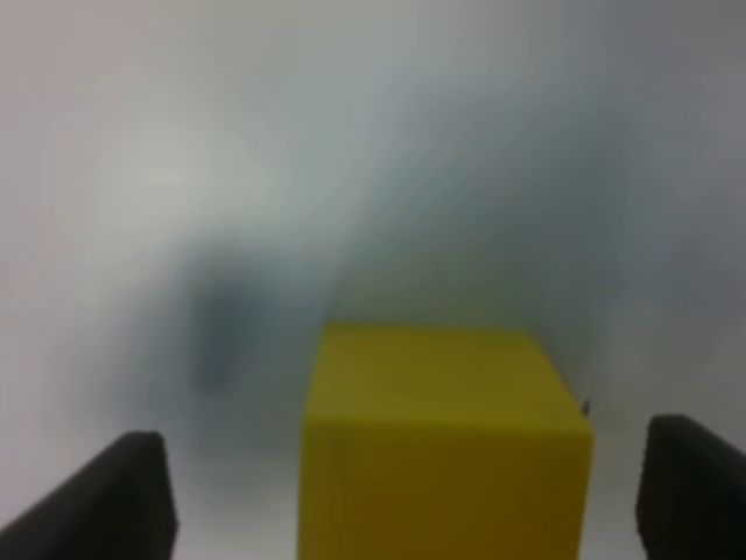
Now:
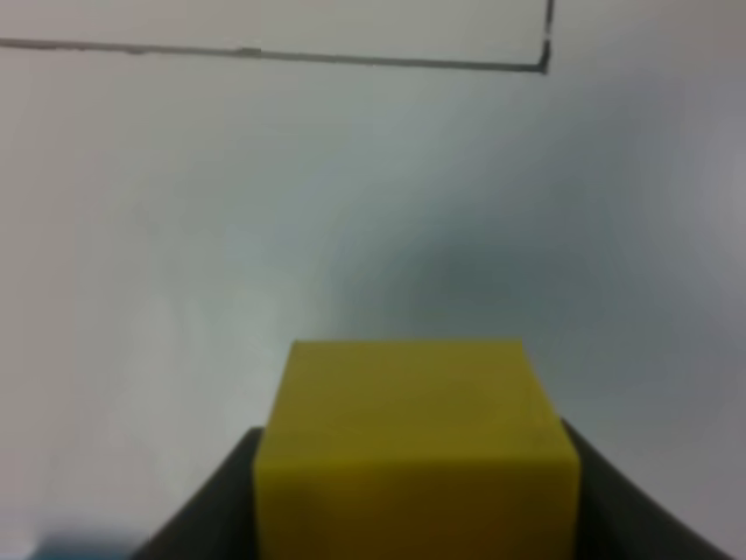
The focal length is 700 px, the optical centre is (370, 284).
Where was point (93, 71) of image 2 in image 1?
out of view
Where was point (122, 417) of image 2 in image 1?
out of view
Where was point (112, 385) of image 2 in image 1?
out of view
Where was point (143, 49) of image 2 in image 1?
out of view
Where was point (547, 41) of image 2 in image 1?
out of view
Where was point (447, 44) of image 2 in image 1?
out of view
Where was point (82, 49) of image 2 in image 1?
out of view
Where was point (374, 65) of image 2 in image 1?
out of view
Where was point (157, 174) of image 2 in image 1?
out of view
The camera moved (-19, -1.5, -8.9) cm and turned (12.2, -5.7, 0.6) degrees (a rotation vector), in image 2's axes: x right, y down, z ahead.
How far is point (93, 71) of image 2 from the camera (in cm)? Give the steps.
Match in image 1: out of view, so can't triangulate
Estimated depth: about 23.6 cm
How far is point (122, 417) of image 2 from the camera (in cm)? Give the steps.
Match in image 1: out of view, so can't triangulate
Estimated depth: about 24.2 cm
